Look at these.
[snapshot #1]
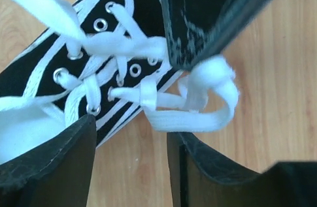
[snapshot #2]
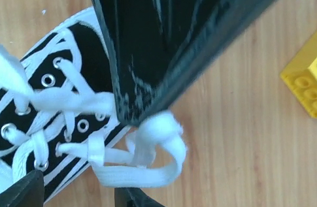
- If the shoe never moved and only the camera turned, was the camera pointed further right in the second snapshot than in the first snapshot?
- Yes.
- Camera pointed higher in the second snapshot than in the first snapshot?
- Yes.
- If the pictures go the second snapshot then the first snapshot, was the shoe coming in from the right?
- No.
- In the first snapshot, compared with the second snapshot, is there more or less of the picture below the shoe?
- More.
